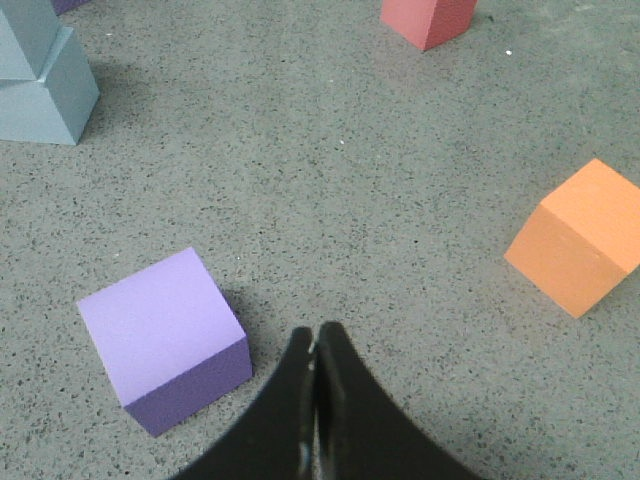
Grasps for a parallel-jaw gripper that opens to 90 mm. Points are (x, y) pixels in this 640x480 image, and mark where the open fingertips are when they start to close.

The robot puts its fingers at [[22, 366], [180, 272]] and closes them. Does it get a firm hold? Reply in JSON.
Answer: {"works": false, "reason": "finger_hits_object"}

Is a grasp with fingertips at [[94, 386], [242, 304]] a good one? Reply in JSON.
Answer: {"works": true}

